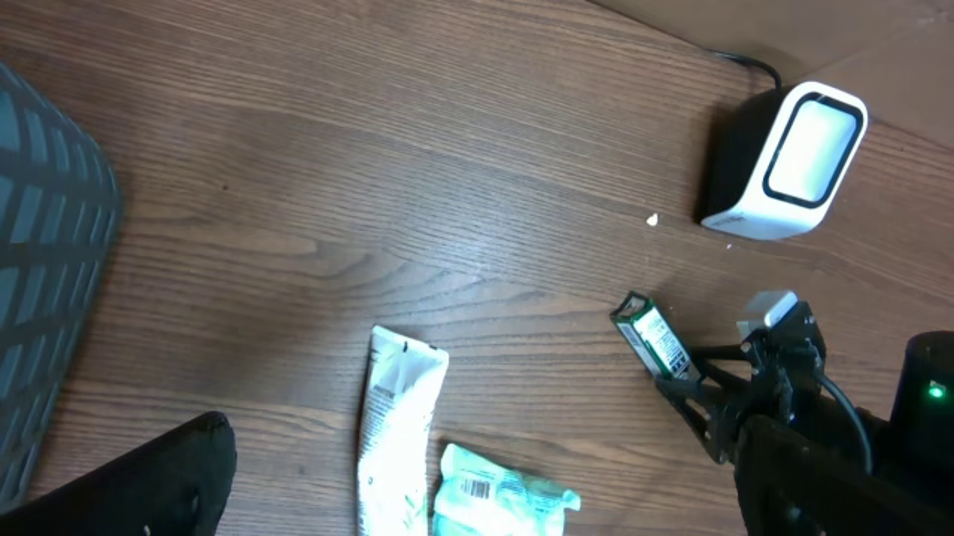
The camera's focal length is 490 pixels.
Can you confirm the slim green box at [641, 322] lies to the right of the end effector? (yes/no) Yes.
tool tip to the teal packet at [495, 501], distance please
Measure in inches. Digits only. 11.7
distance from fingertips to the white barcode scanner at [796, 127] (inches)? Digits only. 16.1
Are my fingertips within 5 inches of the white tube at [409, 364]? (yes/no) No.
How far forward of the tool tip is the slim green box at [641, 322], along the tool axis (inches)? Digits only. 10.9
